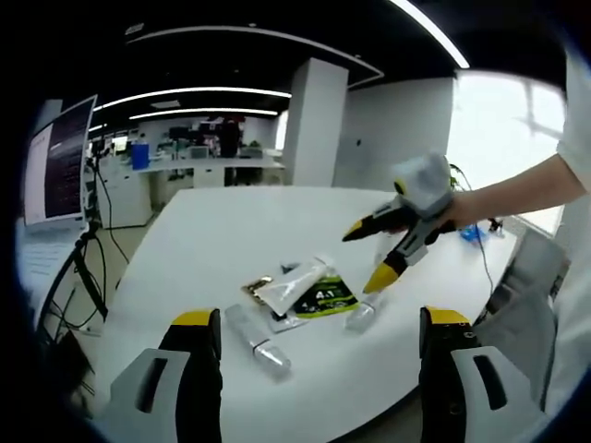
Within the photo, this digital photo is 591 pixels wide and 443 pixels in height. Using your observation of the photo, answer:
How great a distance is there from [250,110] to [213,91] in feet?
4.50

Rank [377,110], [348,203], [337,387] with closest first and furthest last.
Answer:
[337,387], [348,203], [377,110]

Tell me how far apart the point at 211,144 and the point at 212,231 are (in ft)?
14.38

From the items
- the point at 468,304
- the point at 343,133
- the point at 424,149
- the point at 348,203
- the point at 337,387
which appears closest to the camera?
the point at 337,387

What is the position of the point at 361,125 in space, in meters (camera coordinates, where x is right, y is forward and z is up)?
(0.855, 3.162, 1.857)

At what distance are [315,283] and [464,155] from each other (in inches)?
98.13

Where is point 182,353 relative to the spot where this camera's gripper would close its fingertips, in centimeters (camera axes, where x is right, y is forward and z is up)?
(-5.4, -6.9, -0.3)

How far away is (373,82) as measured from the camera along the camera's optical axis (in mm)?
2731

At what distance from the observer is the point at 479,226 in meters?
0.70

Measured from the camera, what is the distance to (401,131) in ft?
8.16

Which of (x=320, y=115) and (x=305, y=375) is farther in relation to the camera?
(x=320, y=115)

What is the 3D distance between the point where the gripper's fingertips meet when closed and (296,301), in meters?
0.21

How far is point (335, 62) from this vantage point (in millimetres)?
2343

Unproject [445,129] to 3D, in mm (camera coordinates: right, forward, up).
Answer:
(1700, 1884, 1273)

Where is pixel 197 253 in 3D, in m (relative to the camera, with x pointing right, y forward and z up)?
(-0.282, 0.405, -0.062)

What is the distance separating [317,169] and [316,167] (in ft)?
0.12

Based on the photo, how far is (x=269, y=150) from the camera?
4.92 m

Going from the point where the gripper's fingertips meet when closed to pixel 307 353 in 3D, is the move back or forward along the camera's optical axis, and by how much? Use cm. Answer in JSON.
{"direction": "forward", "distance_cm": 10.5}

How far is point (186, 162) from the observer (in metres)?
2.23

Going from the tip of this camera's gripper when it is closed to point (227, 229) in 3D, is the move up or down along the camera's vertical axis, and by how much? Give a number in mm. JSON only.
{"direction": "up", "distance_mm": 45}

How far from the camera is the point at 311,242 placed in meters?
0.55

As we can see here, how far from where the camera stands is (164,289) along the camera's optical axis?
274mm

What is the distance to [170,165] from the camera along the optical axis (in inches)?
77.10

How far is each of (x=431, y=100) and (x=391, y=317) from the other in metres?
2.94

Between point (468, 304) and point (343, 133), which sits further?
point (343, 133)

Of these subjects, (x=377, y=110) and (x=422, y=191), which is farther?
(x=377, y=110)

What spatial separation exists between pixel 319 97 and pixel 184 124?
415.1 cm
